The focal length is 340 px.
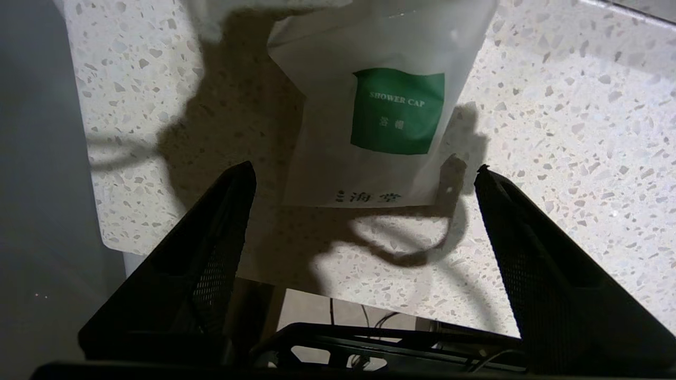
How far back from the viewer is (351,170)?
0.412 ft

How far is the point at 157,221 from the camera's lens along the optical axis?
0.175 meters

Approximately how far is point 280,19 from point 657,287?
0.743 feet

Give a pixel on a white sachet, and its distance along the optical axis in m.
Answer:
[380,106], 0.110 m

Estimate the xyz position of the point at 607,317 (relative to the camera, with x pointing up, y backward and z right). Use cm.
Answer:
(-2.4, -6.6, 5.2)

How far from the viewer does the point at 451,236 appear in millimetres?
169

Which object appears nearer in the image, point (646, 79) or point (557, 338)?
point (557, 338)

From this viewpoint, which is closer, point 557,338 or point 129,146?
point 557,338

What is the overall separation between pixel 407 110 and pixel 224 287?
2.96 inches

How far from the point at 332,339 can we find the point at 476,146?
8.60 inches

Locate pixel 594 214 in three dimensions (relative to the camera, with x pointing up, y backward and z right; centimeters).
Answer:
(-0.9, -15.7, 11.9)

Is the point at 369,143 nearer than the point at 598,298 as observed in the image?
No

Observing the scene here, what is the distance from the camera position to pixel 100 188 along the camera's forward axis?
0.165 meters

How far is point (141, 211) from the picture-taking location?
17.2 centimetres

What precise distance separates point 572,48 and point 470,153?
0.050m

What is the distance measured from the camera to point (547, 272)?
78mm

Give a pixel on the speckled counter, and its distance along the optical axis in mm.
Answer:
[570, 132], 137 mm

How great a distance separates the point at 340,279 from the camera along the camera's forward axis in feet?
0.622

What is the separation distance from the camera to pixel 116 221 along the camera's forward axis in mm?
177
